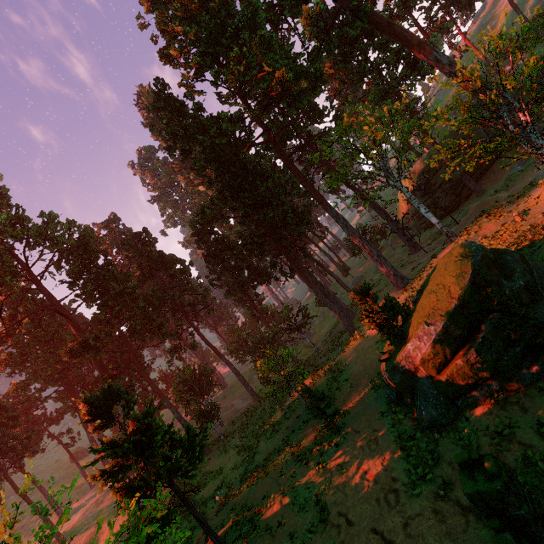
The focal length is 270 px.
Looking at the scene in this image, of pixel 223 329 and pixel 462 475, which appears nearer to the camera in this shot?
pixel 462 475

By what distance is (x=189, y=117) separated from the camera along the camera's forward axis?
108 feet

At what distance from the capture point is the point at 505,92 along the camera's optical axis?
14.3 m

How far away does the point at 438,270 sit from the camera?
13609 millimetres

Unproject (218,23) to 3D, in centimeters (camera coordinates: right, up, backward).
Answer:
(-464, 2135, -2336)

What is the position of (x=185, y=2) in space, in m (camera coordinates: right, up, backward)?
(-7.48, 23.34, -23.59)

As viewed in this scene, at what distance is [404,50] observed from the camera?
101ft

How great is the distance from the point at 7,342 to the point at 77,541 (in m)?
28.2

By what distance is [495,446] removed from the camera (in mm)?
9727

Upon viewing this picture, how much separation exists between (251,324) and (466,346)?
155ft

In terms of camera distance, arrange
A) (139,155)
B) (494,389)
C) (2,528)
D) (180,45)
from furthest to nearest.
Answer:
(139,155)
(180,45)
(494,389)
(2,528)

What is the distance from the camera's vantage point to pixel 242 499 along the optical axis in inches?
695

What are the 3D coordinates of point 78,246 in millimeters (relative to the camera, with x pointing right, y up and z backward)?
(-24083, 3229, -33875)

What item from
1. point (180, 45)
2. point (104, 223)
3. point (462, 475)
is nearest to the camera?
point (462, 475)

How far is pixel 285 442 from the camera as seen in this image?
66.3 feet

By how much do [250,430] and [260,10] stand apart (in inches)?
1552

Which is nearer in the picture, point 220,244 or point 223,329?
point 220,244

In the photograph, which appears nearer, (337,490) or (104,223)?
(337,490)

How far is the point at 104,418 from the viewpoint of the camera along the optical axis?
589 inches

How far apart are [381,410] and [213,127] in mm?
30322

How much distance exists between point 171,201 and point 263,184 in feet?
157

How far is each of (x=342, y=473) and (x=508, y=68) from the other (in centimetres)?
6512

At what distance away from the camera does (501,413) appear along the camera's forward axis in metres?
10.5
